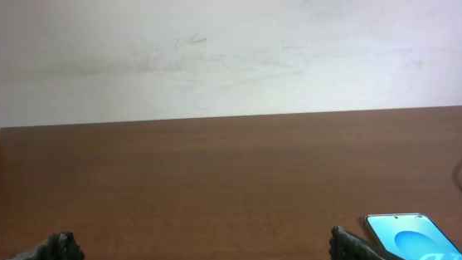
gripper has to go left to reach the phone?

no

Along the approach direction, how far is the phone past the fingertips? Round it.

0.15 m

